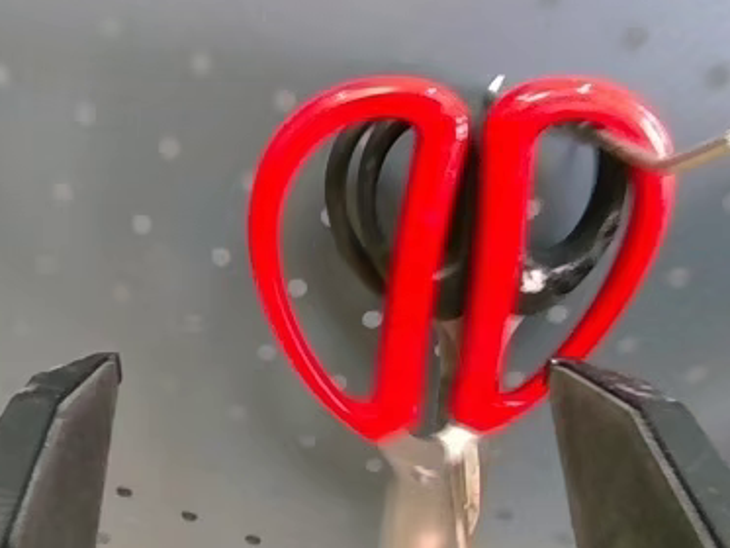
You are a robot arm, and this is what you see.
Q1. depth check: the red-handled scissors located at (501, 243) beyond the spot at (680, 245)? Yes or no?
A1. No.

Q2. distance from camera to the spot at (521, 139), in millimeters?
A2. 167mm.

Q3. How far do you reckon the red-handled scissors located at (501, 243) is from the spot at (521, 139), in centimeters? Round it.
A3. 2cm.

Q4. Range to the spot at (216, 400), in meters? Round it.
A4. 0.24m.

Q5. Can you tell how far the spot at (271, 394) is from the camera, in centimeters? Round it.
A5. 24cm.

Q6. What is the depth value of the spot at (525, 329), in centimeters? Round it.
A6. 23cm.

